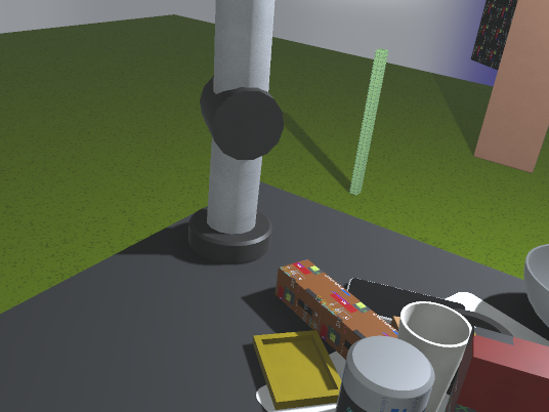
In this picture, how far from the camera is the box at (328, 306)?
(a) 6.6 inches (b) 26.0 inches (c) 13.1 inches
(b)
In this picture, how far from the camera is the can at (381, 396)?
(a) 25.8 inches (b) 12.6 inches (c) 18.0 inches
(c)
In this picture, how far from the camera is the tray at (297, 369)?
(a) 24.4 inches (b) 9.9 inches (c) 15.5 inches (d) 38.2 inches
(a)
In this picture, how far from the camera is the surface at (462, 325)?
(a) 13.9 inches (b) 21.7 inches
(b)
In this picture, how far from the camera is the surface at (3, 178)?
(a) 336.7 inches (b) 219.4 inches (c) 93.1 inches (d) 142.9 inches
(c)
